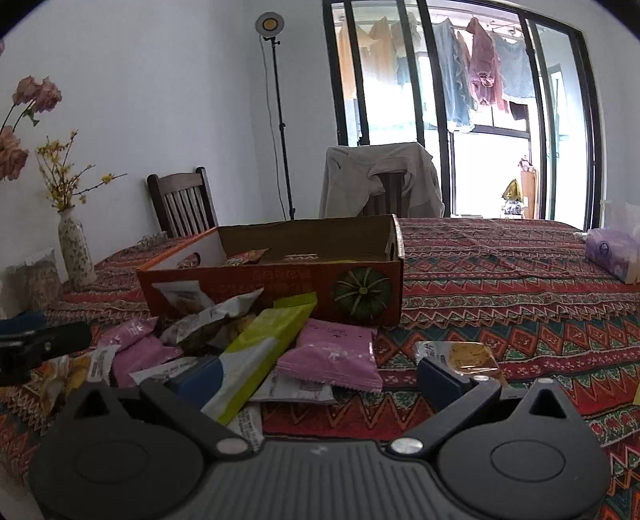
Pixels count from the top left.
How far would I have to move to get from the lime-green bar seen at x=264, y=352 to the lone snack packet seen at x=460, y=356 in a straight line? No need to be exact. Say it as you would aloud. Fifteen centimetres
Give me the range from the camera to the lime-green bar seen at x=264, y=352. No need to be exact. Say it as you would aloud. Twenty-one centimetres
Compute the depth of the point at x=472, y=137 in camera coordinates. No need to be exact. Say it as you would aloud. Two hundred eighty-four centimetres
How far do you reckon the point at x=193, y=183 is from the patterned cloth seen at x=500, y=288? No need to be exact. Say it as you would aloud. One hundred twenty-three centimetres
Report the depth value at the lone snack packet seen at x=460, y=356. No need to be exact. Say it as you would aloud. Twenty-one centimetres
Give the depth of the patterned cloth seen at x=500, y=288 relative to the camera. No need to be exact. Say it as you would aloud. Thirty-four centimetres
Could you tell me how far apart the point at x=485, y=123 and the point at x=207, y=113 really are? No need to be exact. Say it as you would aloud. Three hundred twenty-one centimetres
